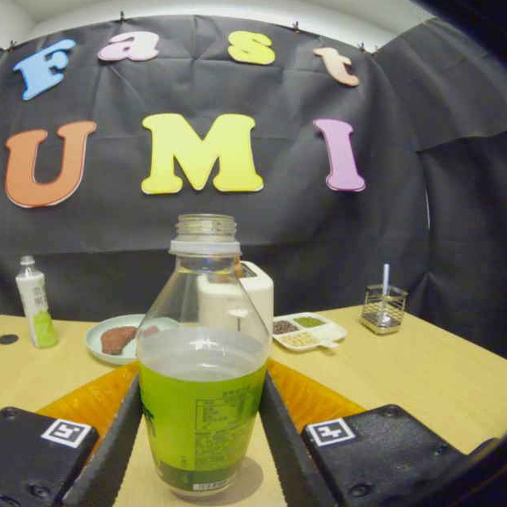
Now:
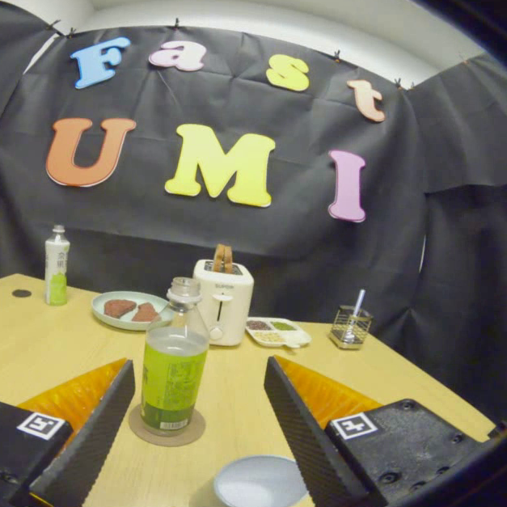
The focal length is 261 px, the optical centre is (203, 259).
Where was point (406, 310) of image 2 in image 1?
[424, 275]
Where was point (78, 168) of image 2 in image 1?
[41, 185]
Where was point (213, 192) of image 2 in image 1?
[197, 184]
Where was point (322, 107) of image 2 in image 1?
[294, 78]
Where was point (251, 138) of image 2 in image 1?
[226, 119]
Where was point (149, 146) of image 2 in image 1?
[116, 146]
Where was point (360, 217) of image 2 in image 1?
[360, 185]
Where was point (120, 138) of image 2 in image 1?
[81, 143]
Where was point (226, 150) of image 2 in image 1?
[202, 136]
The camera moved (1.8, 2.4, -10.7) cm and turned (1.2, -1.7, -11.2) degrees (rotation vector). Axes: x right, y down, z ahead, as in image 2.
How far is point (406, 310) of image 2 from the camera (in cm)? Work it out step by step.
Same point in image 1: (424, 275)
Lens distortion: too large to triangulate
Depth: about 85.5 cm
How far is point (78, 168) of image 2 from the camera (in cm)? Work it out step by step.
Same point in image 1: (41, 185)
Lens distortion: too large to triangulate
Depth: about 76.4 cm
